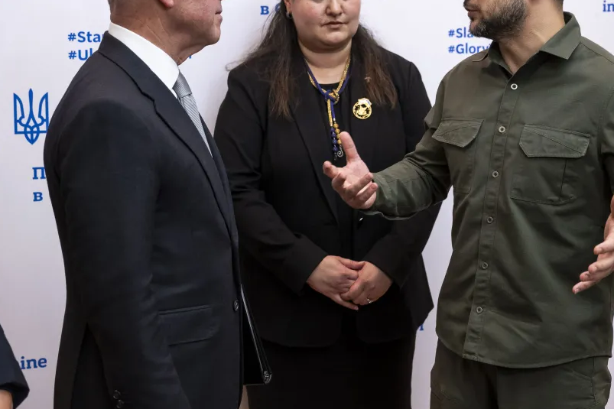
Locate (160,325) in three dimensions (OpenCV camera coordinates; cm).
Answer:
(-26, 21, 152)

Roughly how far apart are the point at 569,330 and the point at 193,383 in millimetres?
820

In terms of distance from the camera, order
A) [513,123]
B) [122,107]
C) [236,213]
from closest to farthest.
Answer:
[122,107] → [513,123] → [236,213]

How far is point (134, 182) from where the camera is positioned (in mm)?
1465

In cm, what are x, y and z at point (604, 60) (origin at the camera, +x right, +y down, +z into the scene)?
(65, -32, 188)

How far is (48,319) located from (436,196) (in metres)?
1.30

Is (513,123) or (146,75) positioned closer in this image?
(146,75)

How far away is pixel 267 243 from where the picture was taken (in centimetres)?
235

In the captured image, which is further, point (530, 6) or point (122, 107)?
point (530, 6)

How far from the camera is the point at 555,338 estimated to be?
185 centimetres

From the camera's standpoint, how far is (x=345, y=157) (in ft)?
7.94

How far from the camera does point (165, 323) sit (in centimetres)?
156

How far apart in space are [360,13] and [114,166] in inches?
60.6

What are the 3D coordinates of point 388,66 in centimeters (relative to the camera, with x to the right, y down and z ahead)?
(24, -41, 252)

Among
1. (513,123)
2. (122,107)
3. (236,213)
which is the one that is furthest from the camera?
(236,213)

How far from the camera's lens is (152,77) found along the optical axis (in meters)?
1.61

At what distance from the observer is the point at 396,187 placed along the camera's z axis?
208cm

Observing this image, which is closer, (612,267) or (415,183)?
(612,267)

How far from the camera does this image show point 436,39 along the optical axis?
2937mm

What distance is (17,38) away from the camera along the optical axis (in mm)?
2577

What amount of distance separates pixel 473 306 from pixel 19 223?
145 cm

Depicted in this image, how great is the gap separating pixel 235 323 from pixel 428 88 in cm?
151

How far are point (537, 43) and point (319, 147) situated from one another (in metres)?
0.71
